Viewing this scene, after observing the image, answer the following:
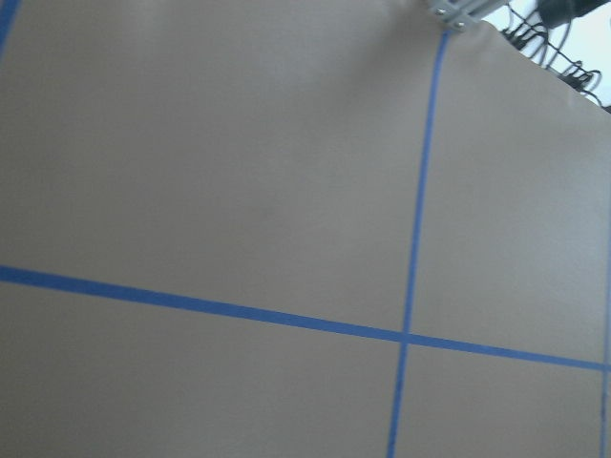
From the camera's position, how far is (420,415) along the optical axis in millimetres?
456

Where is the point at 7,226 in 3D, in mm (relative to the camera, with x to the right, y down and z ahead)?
(-198, -3, 293)

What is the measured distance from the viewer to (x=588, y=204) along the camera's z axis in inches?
25.62

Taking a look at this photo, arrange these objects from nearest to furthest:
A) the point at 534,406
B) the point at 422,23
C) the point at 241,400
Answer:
the point at 241,400
the point at 422,23
the point at 534,406

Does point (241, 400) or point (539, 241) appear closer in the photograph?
point (241, 400)

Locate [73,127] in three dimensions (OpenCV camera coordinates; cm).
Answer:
(-16.7, -7.4, 31.8)

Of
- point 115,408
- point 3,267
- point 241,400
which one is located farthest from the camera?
point 241,400

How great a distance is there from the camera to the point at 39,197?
0.304m

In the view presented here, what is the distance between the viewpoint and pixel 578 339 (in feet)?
1.995

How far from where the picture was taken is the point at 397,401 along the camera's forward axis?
0.443 metres

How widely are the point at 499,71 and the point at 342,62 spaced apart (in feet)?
0.820

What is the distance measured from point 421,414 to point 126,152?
1.235ft

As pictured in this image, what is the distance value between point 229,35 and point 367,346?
31.3 cm

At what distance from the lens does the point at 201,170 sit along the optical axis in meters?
0.363

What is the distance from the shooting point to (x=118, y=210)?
32.9 centimetres

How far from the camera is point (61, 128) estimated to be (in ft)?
1.031

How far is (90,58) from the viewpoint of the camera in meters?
0.327

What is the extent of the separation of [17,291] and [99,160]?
0.345 ft

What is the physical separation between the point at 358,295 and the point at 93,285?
23.4cm

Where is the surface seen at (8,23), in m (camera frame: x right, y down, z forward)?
(-0.205, -0.143, 0.303)

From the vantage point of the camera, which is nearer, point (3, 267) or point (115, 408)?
point (3, 267)

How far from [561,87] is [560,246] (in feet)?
0.765

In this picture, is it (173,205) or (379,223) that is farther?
(379,223)
